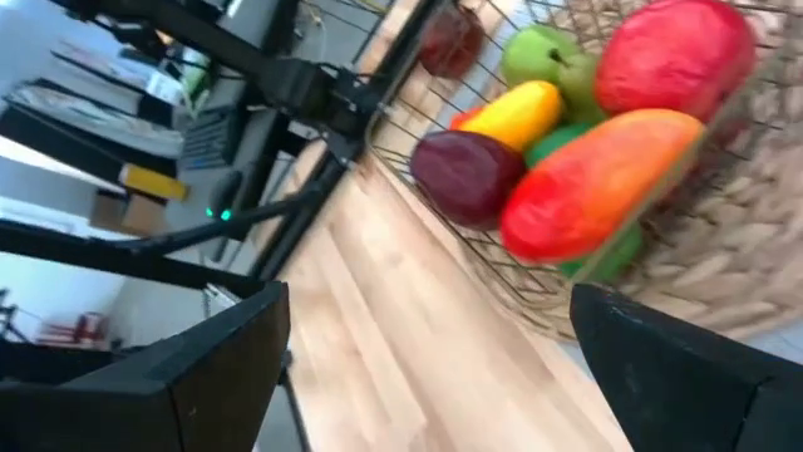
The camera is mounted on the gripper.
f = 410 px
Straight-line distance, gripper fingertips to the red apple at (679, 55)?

Straight-line range from the fingertips to the red apple at (679, 55): 21.7 cm.

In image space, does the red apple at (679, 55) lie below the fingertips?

No.

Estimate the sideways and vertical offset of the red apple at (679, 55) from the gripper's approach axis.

The in-plane displacement from the gripper axis to the red apple at (679, 55) amounts to 14.5 cm to the right and 6.8 cm up.

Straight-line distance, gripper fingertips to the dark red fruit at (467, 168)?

Straight-line range from the fingertips to the dark red fruit at (467, 168): 18.1 cm.

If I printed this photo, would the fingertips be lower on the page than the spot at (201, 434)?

No.

